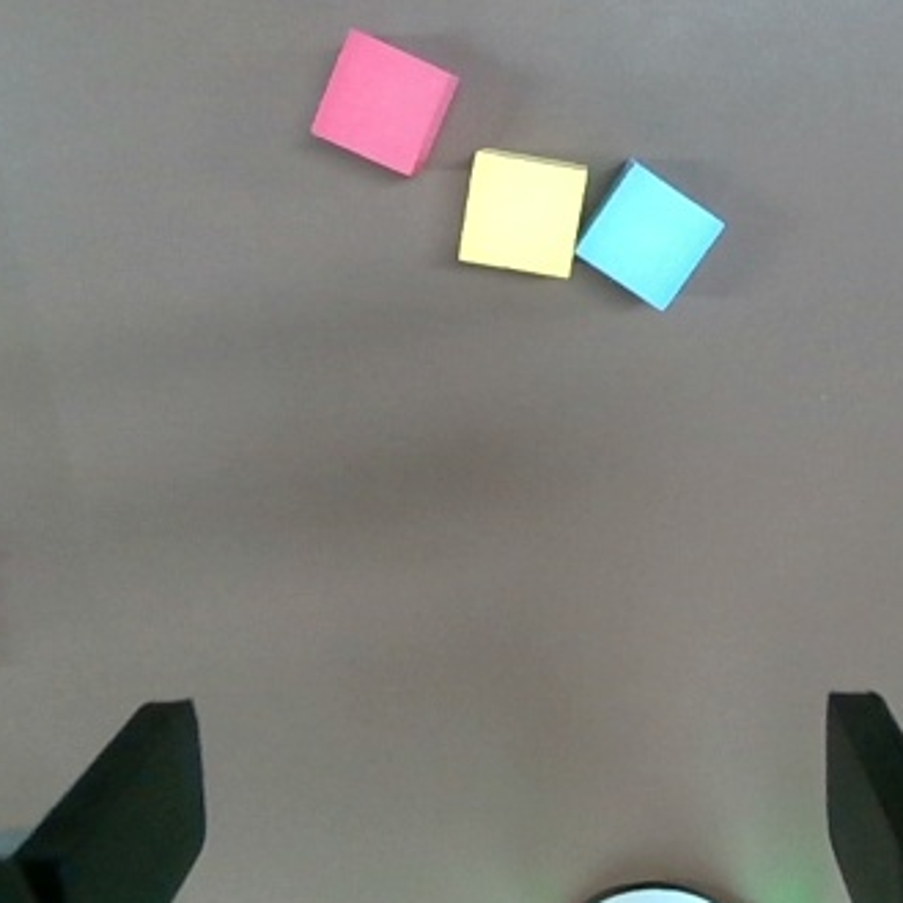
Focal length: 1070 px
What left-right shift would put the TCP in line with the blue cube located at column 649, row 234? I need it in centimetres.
right by 4.9 cm
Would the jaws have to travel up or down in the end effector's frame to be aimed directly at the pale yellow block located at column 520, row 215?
up
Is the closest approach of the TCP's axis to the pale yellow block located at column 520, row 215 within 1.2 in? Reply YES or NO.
NO
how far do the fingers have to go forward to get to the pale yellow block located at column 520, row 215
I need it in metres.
0.428 m
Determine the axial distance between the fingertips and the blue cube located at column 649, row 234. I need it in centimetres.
43.0 cm
